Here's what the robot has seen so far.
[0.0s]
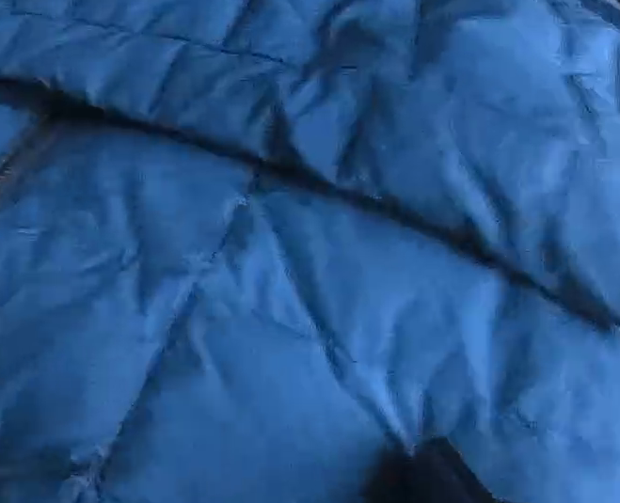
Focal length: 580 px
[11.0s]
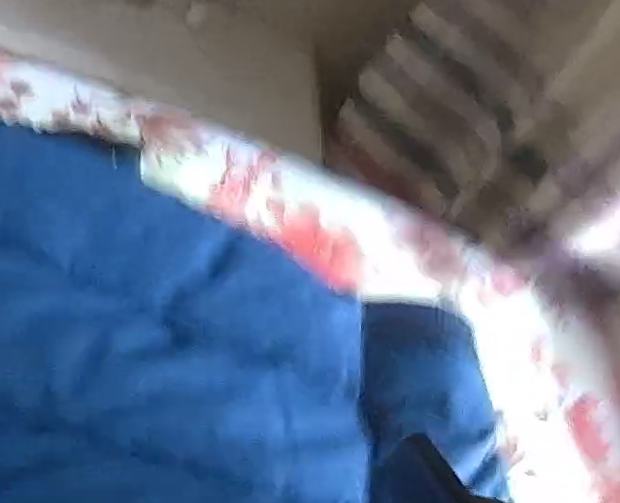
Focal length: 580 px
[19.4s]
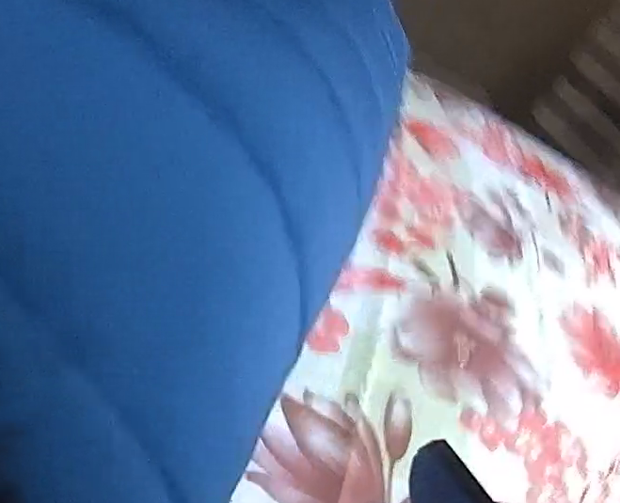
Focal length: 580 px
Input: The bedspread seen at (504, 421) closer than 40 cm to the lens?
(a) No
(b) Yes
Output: (b) Yes
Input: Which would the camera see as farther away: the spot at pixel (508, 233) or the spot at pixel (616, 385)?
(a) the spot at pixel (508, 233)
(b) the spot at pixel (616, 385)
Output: (a) the spot at pixel (508, 233)
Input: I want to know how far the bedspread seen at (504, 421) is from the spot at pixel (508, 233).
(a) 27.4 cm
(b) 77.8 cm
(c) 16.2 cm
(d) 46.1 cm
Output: (c) 16.2 cm
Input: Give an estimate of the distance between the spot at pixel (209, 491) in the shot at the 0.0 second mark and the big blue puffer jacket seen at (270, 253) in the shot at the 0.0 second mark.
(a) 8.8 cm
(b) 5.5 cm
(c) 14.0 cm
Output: (b) 5.5 cm
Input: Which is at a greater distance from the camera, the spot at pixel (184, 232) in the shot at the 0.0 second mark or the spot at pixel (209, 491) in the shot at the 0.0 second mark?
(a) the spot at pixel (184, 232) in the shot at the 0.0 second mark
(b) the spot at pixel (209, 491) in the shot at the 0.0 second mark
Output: (a) the spot at pixel (184, 232) in the shot at the 0.0 second mark
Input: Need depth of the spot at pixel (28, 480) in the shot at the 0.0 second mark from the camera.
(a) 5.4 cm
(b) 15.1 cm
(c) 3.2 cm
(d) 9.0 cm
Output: (d) 9.0 cm
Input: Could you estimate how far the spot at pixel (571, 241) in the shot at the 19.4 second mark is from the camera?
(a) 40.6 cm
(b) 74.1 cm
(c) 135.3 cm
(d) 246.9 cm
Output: (a) 40.6 cm
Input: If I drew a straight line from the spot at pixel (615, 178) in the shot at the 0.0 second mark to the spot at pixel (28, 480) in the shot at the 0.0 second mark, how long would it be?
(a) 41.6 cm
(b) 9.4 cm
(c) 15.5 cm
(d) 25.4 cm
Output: (c) 15.5 cm
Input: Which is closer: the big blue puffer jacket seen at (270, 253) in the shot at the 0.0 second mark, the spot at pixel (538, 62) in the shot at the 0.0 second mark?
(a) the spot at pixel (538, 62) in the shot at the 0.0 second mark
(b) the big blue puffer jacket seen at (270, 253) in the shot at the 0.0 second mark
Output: (b) the big blue puffer jacket seen at (270, 253) in the shot at the 0.0 second mark
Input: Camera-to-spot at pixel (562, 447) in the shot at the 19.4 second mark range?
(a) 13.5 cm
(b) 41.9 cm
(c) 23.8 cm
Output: (c) 23.8 cm
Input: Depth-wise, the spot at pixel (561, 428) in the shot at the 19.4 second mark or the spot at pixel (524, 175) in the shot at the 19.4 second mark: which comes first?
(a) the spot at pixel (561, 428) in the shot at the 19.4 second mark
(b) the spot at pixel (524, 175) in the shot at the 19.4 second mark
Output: (a) the spot at pixel (561, 428) in the shot at the 19.4 second mark
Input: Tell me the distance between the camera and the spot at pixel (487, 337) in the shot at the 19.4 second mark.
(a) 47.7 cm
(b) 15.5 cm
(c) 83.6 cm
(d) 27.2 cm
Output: (d) 27.2 cm
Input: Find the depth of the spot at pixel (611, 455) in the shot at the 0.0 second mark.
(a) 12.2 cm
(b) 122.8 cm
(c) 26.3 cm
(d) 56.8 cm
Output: (a) 12.2 cm
